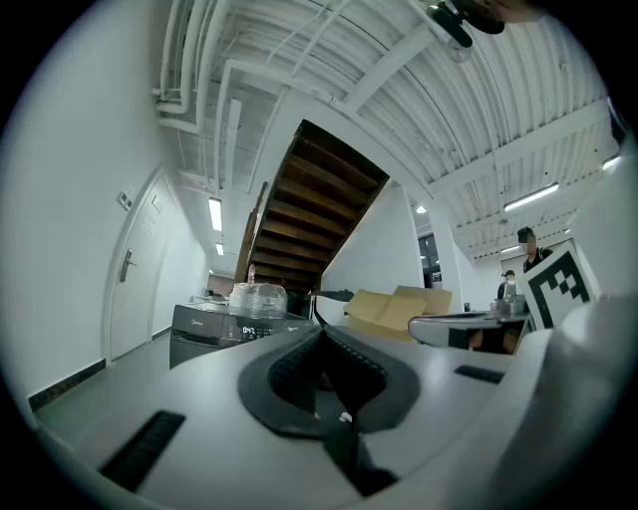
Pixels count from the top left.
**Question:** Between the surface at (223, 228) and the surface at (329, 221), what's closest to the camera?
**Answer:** The surface at (329, 221).

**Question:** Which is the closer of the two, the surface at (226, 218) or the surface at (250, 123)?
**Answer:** The surface at (250, 123).

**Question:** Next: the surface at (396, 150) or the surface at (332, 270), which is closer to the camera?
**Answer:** The surface at (396, 150).

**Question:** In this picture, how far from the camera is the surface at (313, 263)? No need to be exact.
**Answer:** 2.6m.

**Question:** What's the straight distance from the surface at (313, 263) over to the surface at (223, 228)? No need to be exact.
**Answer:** 2.5m.

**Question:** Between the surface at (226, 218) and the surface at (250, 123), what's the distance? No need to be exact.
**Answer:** 2.2m.

